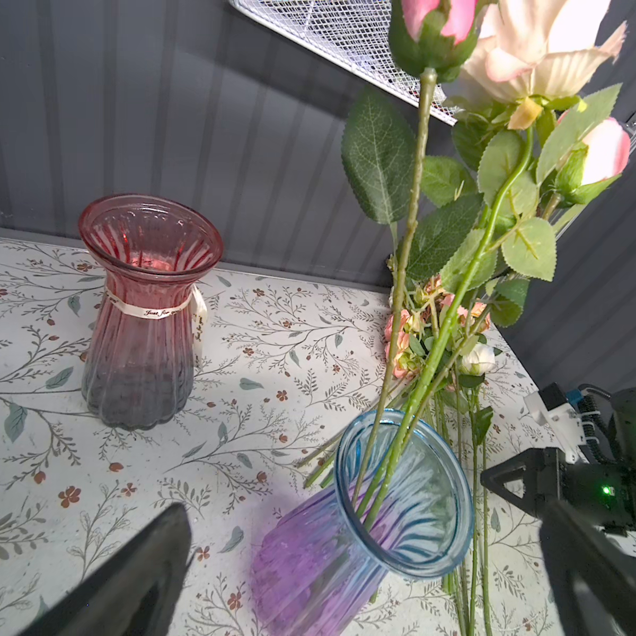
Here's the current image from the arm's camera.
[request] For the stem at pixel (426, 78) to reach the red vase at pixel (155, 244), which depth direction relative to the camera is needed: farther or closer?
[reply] farther
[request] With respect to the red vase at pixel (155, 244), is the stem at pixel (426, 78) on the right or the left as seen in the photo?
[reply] right
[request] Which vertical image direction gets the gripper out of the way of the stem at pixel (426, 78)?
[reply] down
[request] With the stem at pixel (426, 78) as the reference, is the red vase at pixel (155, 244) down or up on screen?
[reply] down
